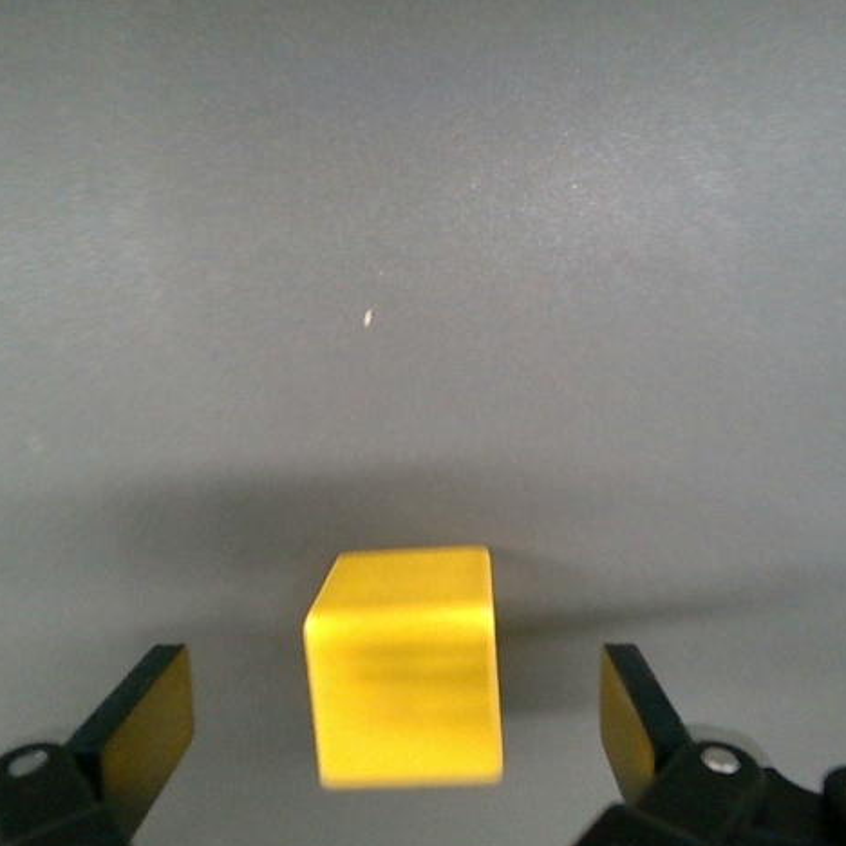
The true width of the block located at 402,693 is 4.9 cm.
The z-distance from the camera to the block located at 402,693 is 17.9 cm.
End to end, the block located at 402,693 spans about 6.9 cm.
